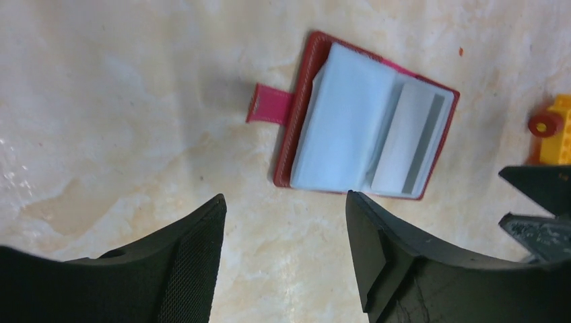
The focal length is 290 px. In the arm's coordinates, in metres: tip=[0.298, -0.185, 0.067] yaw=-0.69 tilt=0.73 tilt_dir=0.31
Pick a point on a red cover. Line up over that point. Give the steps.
Red cover: pixel (320, 42)
Where the gripper would land: (255, 170)
Gap right in the image ≈ 0.041 m
Gap up in the image ≈ 0.082 m
Image right, in the arm's axes = (cos(yaw), sin(yaw)) = (cos(-0.69), sin(-0.69)) = (0.771, -0.637)
Image up, in the arm's axes = (-sin(yaw), cos(yaw)) = (0.637, 0.771)
Move = gap right × image right + gap up × image up = 0.041 × (0.771, -0.637) + 0.082 × (0.637, 0.771) = (0.084, 0.037) m
Target = tip + move = (0.298, -0.185) + (0.084, 0.037) = (0.382, -0.148) m
Length of the move = √(0.084² + 0.037²) = 0.092 m
Lined up to begin with (within 0.02 m)? 0.092 ≥ 0.02, so no
